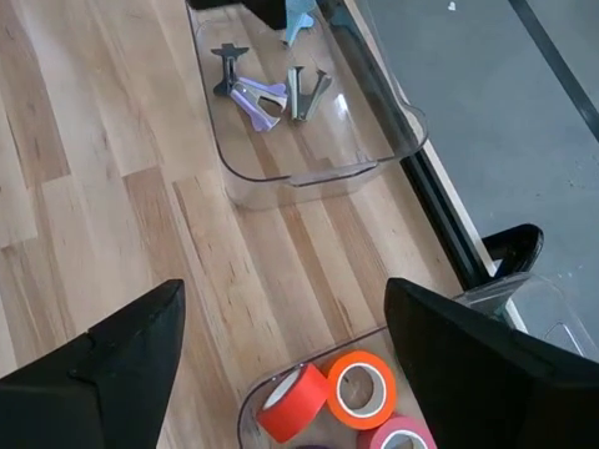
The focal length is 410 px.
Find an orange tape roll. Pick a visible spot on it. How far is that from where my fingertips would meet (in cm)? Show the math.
Where the fingertips would meet: at (292, 293), depth ≈ 10.9 cm
Orange tape roll: at (297, 399), depth ≈ 30.0 cm
Forward = object depth − fingertip depth = 30.0 − 10.9 = 19.1 cm
Right of the fingertips ≈ 2.3 cm
Down from the fingertips ≈ 11.2 cm
Straight-line distance = √(forward² + right² + down²) = √(19.1² + 2.3² + 11.2²) = 22.3 cm
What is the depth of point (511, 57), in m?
1.555
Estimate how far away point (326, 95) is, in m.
0.443
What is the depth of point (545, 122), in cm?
148.8
